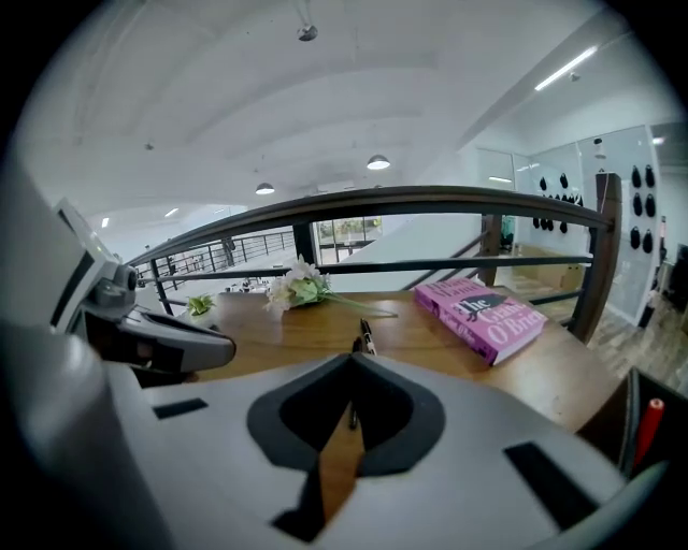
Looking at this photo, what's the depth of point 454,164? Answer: The depth is 247 centimeters.
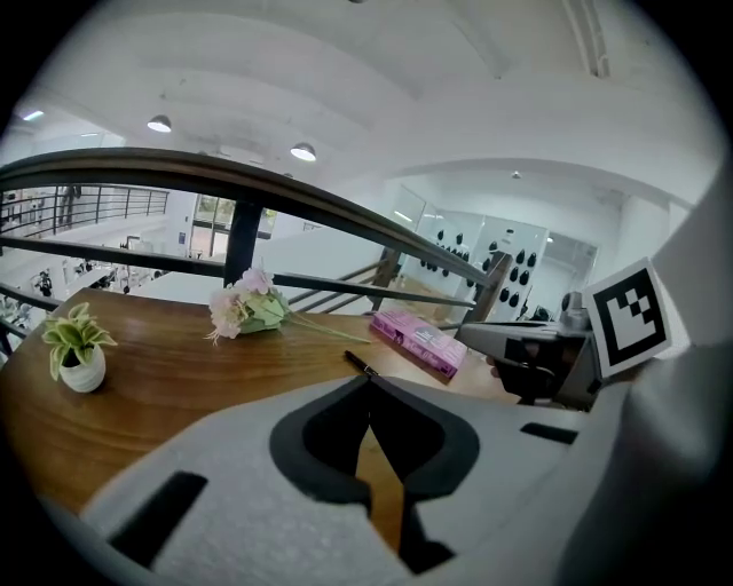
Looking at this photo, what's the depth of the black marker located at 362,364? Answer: The depth is 29 centimeters.
